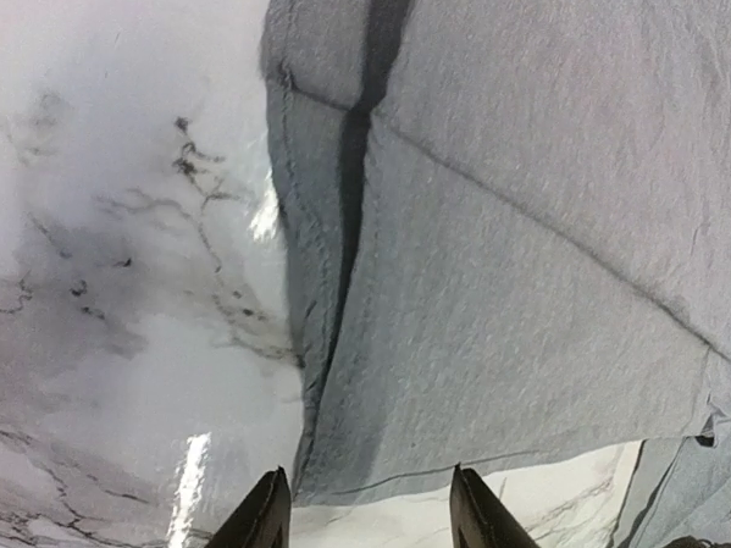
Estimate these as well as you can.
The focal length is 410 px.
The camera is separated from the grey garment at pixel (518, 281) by 13 cm.
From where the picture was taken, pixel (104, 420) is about 9 cm away.
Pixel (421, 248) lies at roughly 11 cm from the camera.
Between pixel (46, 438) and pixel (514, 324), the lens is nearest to pixel (46, 438).
